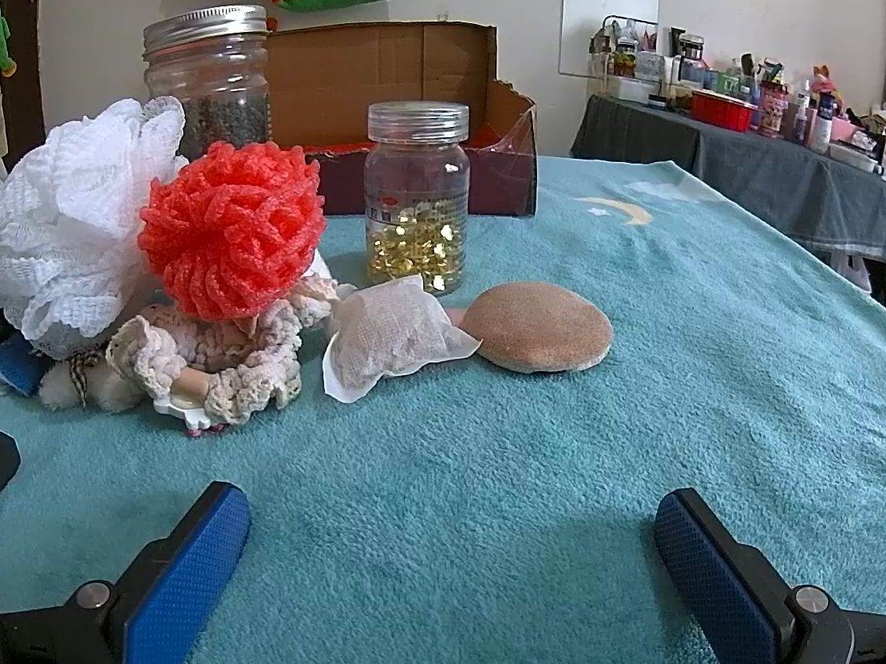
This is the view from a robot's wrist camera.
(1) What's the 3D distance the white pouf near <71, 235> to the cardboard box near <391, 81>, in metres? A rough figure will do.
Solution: 0.45 metres
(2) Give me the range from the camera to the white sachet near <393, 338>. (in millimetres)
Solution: About 153 millimetres from the camera.
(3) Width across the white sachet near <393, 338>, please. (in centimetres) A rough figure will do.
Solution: That'd be about 4 centimetres.
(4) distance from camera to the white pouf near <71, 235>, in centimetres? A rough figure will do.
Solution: That's 11 centimetres.
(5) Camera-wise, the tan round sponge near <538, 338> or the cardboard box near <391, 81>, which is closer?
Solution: the tan round sponge
